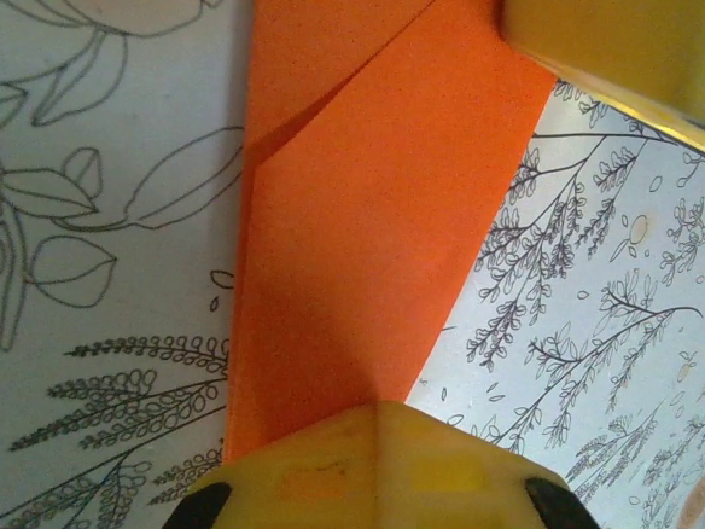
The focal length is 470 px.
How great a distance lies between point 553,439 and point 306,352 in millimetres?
98

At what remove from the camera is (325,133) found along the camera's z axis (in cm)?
7.1

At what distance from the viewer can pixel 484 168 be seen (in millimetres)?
91

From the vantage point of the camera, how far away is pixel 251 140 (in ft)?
0.215

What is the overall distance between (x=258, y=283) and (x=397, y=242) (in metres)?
0.026

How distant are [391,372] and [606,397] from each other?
3.89 inches

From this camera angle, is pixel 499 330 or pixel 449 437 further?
pixel 499 330

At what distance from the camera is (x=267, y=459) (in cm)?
7.1

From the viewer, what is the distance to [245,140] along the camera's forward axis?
6.5cm

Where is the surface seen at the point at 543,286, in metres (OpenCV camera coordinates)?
(0.047, 0.006, 0.115)

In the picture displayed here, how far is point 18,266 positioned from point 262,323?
0.032 meters

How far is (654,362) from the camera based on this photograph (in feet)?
0.545

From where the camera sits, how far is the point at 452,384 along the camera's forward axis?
0.106m

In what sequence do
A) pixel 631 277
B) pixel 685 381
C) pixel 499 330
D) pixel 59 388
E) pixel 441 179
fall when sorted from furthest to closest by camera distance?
pixel 685 381, pixel 631 277, pixel 499 330, pixel 441 179, pixel 59 388

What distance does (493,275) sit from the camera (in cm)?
10.3

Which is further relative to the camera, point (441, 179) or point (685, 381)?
point (685, 381)

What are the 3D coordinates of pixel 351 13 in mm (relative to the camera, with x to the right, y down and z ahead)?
(0, -36, 67)

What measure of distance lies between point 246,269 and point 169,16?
35mm

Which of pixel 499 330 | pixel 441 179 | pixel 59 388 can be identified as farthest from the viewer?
pixel 499 330

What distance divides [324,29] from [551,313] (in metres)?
0.090

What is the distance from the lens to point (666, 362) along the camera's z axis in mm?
172

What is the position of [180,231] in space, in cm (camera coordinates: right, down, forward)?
(-2.3, -0.5, 6.5)
